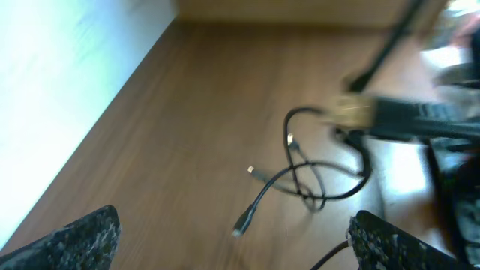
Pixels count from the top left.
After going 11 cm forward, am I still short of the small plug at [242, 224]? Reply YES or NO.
YES

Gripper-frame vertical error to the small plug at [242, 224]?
24.6 cm down

